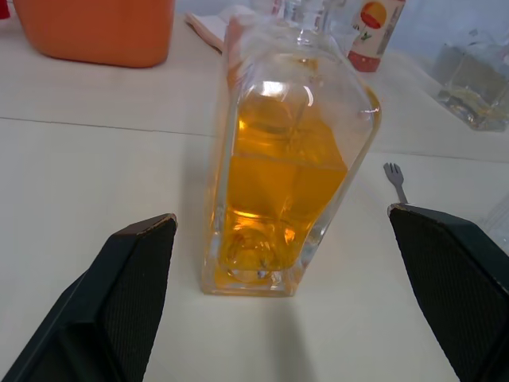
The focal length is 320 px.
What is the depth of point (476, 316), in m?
0.063
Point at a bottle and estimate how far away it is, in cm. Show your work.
Position in the image: (375, 21)
Opposite edges: (353, 23), (389, 38)
Size in pixels = √((389 - 353)² + (38 - 23)²) = 39 px
Real size ≈ 5.9 cm
Depth = focal length · real size / size in pixels = 320 · 5.9 / 39 = 48.4 cm
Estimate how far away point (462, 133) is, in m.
0.407
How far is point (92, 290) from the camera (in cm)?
6.0
